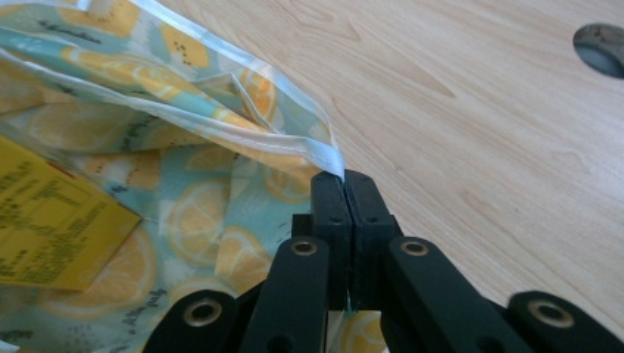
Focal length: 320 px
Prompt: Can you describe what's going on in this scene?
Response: A black gripper is at the white-trimmed edge of a light blue-green fabric item printed with citrus slices. A yellow object with dark printing sits on the left, against the fabric. Everything is over a light wood-grain surface, with a dark round feature near the upper right.

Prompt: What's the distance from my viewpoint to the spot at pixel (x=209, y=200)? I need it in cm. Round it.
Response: 17 cm

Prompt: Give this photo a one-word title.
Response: Citrus

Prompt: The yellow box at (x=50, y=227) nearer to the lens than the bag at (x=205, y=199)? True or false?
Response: true

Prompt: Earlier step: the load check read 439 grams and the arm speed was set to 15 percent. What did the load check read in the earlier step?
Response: The load check read 439 grams.

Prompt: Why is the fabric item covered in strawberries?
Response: It isn't; the fabric is printed with orange and yellow citrus slices.

